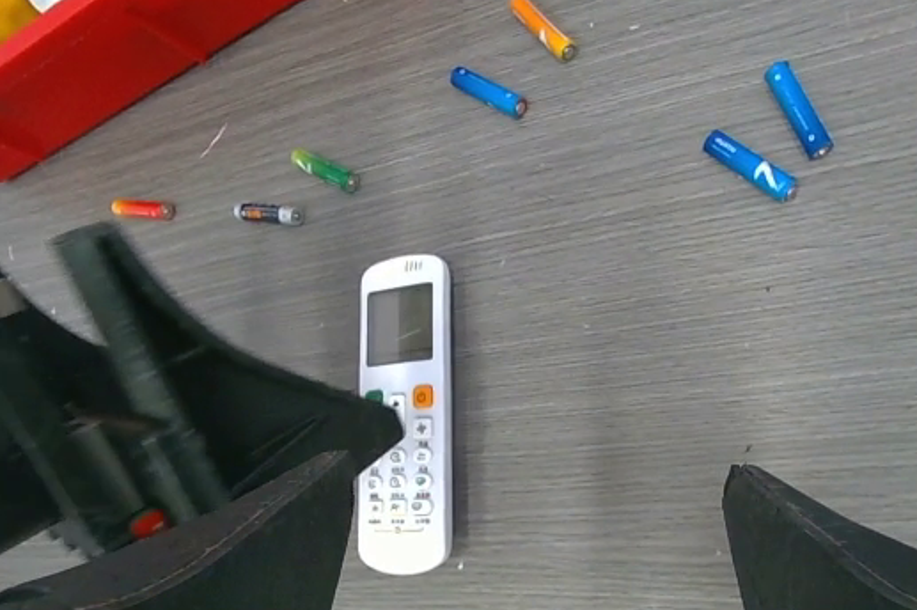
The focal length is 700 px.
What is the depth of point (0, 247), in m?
0.470
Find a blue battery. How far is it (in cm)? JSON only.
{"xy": [781, 77], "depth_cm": 27.9}
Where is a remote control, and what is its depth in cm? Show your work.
Position in the image: (407, 289)
Opposite edges: (405, 258), (405, 573)
Size in pixels = 573 − 258 = 315 px
Actual size ≈ 14.3 cm
Distance from the camera = focal length × actual size ÷ size in pixels = 700 × 14.3 ÷ 315 = 31.8 cm
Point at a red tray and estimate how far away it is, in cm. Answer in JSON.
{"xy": [130, 31], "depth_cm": 37.4}
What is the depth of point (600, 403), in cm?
30.1
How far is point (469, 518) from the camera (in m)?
0.318
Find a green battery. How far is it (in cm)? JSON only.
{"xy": [311, 164], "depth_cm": 36.5}
